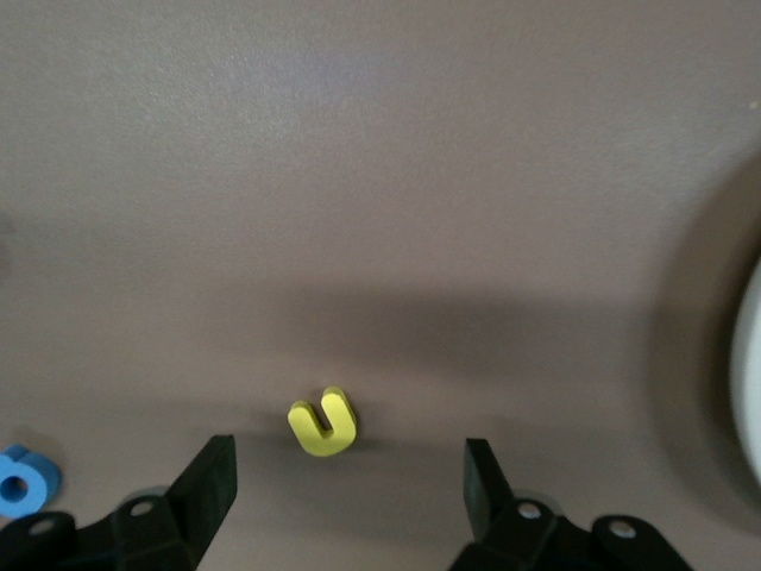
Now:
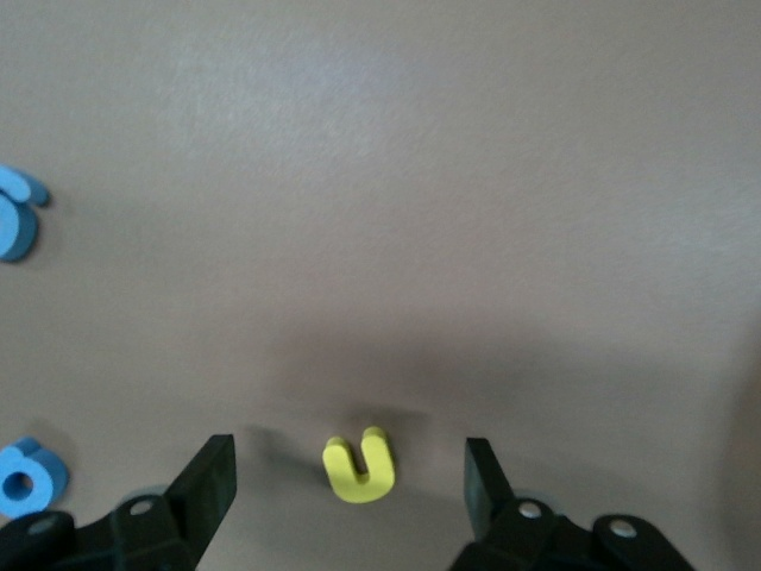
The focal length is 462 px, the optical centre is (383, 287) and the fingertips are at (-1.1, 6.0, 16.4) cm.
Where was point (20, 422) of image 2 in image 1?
[5, 431]
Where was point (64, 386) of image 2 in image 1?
[41, 393]
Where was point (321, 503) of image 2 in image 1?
[294, 459]
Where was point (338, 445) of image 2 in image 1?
[301, 407]
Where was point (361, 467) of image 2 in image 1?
[324, 424]
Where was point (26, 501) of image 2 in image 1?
[23, 502]
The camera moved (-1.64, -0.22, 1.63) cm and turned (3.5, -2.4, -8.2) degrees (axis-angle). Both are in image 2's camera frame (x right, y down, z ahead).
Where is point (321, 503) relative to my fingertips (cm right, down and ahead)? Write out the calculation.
Same point in image 1: (294, 459)
Lens distortion: small
Without the rotation = (294, 459) rotated by (-3.5, 2.4, 8.2) degrees = (286, 477)
Parallax in x = 286 - 321 = -35 px
Pixels from centre = 286 - 383 = -97 px
Depth = (focal length × move right - pixels from centre × move ahead) / parallax = (462 × (-1.64) - (-97) × 1.63) / (-35) = (-757.68 - (-158.11)) / (-35) = -599.57 / (-35) = 17.1 cm
Right of the camera = (x - centre x) × depth / focal length = (321 - 383) × 17.1 / 462 = -2.3 cm
Down from the camera = (y - centre y) × depth / focal length = (503 - 287) × 17.1 / 462 = 8.0 cm
Offset = (right, down, depth) - fingertips = (-2.3, 8.0, 17.1) - (-1.1, 6.0, 16.4) = (-1.2, 2.0, 0.7) cm
Would the fingertips close on that exact spot? no
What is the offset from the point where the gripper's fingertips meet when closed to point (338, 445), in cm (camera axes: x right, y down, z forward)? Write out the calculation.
Same point in image 1: (301, 407)
Lens distortion: small
Without the rotation = (301, 407) rotated by (-3.5, 2.4, 8.2) degrees = (301, 425)
Parallax in x = 301 - 338 = -37 px
Pixels from centre = 301 - 383 = -82 px
Depth = (focal length × move right - pixels from centre × move ahead) / parallax = (462 × (-1.64) - (-82) × 1.63) / (-37) = (-757.68 - (-133.66)) / (-37) = -624.02 / (-37) = 16.9 cm
Right of the camera = (x - centre x) × depth / focal length = (338 - 383) × 16.9 / 462 = -1.6 cm
Down from the camera = (y - centre y) × depth / focal length = (445 - 287) × 16.9 / 462 = 5.8 cm
Offset = (right, down, depth) - fingertips = (-1.6, 5.8, 16.9) - (-1.1, 6.0, 16.4) = (-0.5, -0.2, 0.5) cm
Would the fingertips close on that exact spot? maybe
